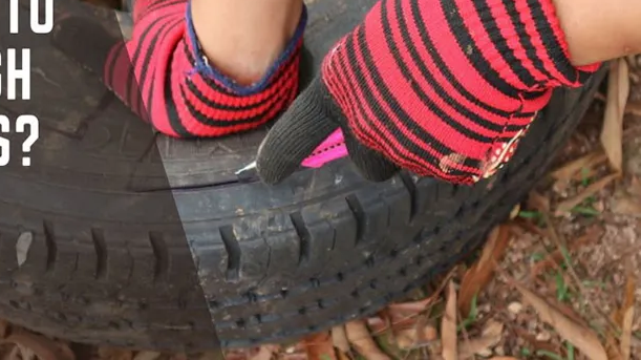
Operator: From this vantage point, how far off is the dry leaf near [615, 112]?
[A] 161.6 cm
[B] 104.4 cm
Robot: B
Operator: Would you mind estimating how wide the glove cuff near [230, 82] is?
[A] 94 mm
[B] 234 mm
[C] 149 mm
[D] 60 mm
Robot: D
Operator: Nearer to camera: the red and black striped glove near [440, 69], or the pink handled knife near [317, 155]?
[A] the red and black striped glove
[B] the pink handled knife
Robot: A
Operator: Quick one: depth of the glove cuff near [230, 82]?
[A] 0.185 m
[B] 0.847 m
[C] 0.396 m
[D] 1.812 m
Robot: B
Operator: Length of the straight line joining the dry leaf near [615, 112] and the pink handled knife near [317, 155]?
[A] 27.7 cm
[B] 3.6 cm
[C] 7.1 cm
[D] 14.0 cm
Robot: A
